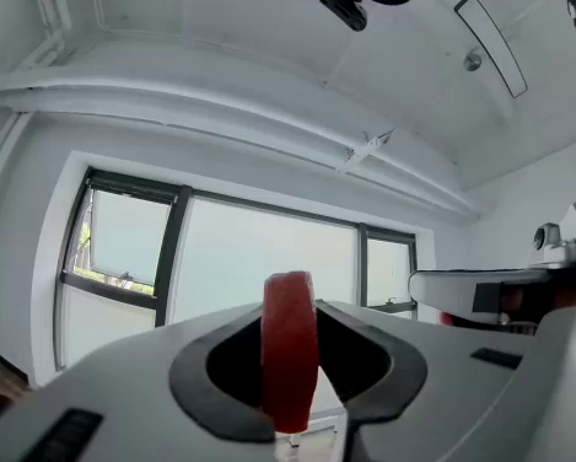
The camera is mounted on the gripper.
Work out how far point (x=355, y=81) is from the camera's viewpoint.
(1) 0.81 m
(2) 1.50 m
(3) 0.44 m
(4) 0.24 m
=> (2) 1.50 m
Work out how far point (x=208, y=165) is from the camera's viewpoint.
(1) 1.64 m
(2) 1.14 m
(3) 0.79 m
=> (2) 1.14 m
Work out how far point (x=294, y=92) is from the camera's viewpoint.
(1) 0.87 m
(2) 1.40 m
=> (2) 1.40 m
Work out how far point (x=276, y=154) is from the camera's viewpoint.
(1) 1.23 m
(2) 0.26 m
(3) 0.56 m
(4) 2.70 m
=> (1) 1.23 m
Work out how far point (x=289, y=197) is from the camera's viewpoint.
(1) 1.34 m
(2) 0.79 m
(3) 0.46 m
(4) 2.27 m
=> (1) 1.34 m
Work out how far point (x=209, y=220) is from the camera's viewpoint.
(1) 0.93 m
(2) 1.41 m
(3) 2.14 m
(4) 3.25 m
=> (2) 1.41 m
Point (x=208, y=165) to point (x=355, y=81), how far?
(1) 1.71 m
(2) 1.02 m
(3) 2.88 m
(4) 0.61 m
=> (1) 1.71 m
